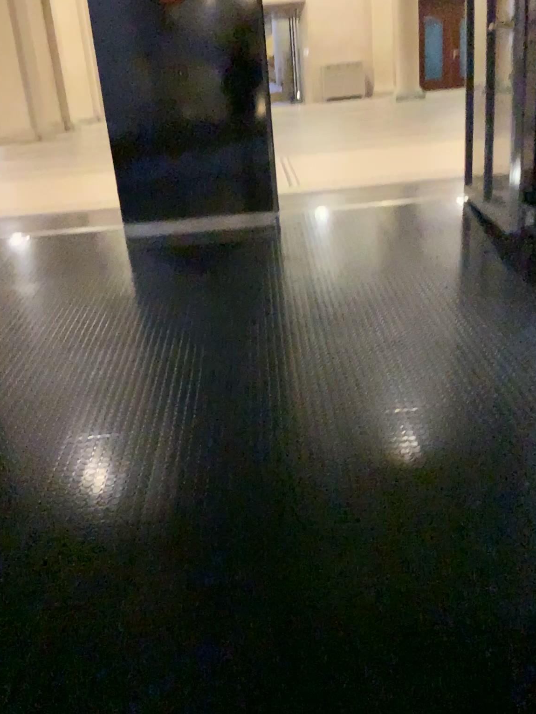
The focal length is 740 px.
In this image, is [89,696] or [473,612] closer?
[89,696]

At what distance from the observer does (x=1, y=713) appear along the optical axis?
59.7 inches

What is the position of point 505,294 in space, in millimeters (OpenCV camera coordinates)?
(1120, -293, 3512)

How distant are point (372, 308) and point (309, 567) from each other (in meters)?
1.86

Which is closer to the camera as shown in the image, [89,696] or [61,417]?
[89,696]

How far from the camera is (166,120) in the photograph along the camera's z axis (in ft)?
15.8

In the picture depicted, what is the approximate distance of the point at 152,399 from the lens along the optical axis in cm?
277

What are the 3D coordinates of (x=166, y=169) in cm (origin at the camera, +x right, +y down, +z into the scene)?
(-68, -125, 494)

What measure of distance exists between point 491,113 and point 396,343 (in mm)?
1628

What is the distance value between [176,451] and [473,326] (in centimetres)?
145

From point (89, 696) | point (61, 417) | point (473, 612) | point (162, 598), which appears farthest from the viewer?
point (61, 417)

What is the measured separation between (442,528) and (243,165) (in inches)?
135

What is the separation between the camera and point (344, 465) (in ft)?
7.51

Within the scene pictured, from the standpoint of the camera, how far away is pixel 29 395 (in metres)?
2.83

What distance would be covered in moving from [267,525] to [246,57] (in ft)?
11.6

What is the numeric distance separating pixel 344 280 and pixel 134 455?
73.0 inches

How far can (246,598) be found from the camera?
178cm

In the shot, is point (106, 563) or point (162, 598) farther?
point (106, 563)

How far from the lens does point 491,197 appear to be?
160 inches

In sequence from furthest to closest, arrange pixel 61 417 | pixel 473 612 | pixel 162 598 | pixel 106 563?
pixel 61 417 > pixel 106 563 > pixel 162 598 > pixel 473 612

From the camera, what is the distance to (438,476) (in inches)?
86.6

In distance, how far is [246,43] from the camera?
464cm

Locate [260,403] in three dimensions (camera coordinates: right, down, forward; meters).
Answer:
(-0.03, 0.17, 2.68)
